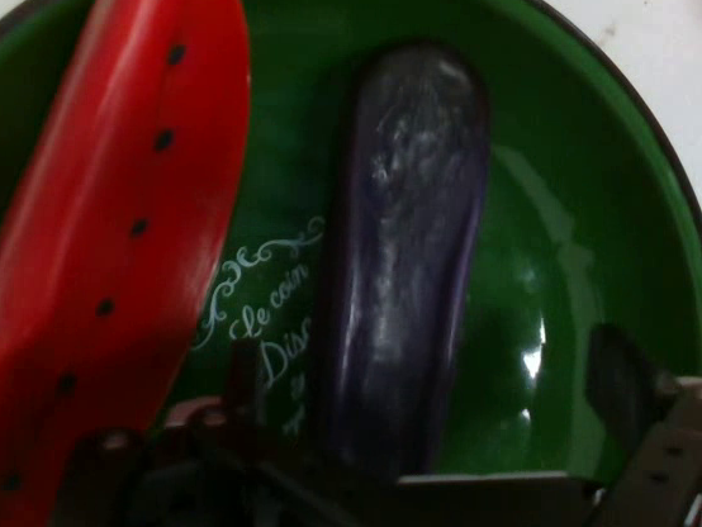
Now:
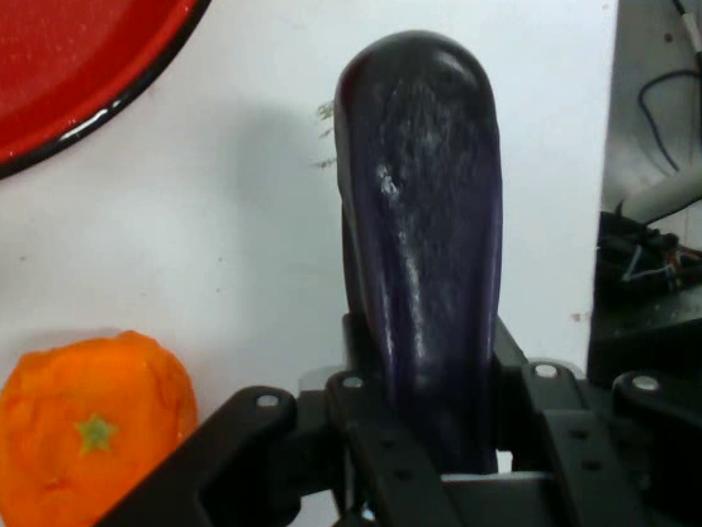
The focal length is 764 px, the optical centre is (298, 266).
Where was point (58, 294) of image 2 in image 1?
out of view
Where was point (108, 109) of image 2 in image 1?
out of view
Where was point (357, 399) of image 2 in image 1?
on the gripper
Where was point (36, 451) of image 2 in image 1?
out of view
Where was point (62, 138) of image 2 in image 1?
out of view
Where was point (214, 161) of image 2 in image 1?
out of view
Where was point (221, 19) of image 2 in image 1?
out of view
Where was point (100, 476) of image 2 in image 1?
out of view
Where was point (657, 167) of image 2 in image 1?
out of view
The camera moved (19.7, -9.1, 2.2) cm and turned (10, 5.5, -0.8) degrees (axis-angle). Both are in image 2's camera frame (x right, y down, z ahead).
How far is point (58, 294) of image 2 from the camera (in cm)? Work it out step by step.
Same point in image 1: out of view, so can't triangulate
Estimated depth ≈ 22.9 cm
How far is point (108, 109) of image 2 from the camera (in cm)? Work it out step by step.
Same point in image 1: out of view, so can't triangulate
Estimated depth ≈ 22.8 cm
